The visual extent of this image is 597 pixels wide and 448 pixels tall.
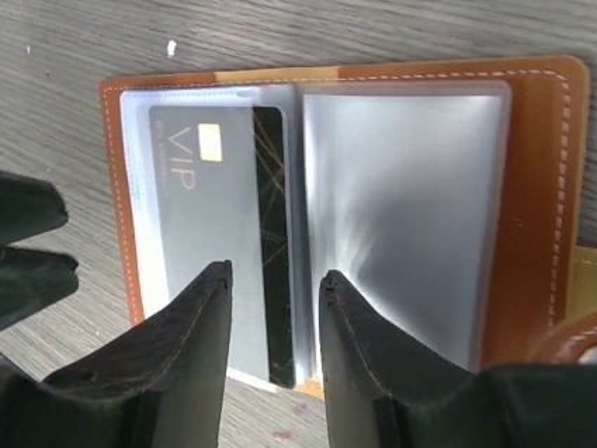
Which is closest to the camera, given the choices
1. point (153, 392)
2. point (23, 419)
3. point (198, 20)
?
point (23, 419)

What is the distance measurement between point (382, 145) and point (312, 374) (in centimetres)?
8.0

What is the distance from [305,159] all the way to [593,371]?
0.395 feet

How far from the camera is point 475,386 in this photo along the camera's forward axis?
0.039 m

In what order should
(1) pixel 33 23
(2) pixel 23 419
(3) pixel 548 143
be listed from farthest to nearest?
1. (1) pixel 33 23
2. (3) pixel 548 143
3. (2) pixel 23 419

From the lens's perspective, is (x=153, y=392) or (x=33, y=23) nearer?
(x=153, y=392)

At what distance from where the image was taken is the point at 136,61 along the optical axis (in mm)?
188

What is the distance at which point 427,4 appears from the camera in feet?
0.432

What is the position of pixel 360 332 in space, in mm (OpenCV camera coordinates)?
(11, 19, 97)

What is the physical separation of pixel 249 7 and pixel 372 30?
40 mm

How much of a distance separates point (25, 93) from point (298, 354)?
16.0cm

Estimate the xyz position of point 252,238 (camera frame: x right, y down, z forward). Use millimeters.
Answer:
(-14, 4, 162)

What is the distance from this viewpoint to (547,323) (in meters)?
0.126

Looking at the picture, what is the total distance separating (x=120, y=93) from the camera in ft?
0.635

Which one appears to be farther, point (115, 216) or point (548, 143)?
point (115, 216)

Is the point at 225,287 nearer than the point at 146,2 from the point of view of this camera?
Yes

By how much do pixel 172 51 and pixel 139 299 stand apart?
0.096m

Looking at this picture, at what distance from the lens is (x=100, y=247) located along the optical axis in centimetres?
22.7

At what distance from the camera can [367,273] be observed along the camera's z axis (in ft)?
0.485

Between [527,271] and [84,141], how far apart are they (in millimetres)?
168

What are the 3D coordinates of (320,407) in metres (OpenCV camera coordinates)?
(0.007, 0.062, 0.185)

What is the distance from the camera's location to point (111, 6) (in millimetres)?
187

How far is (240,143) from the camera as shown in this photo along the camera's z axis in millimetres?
154
